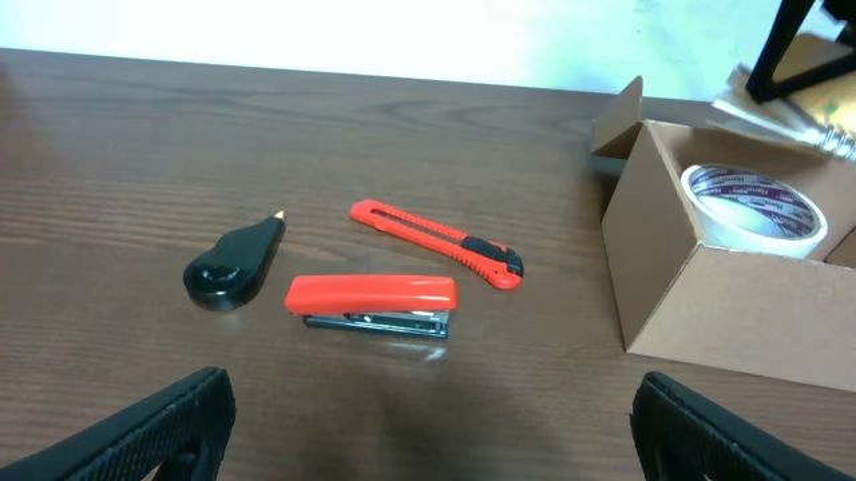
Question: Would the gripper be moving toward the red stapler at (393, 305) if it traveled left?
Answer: yes

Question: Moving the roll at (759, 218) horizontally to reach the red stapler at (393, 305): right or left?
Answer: left

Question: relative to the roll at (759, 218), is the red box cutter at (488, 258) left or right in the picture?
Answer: left

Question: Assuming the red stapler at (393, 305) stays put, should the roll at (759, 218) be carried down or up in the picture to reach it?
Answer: down

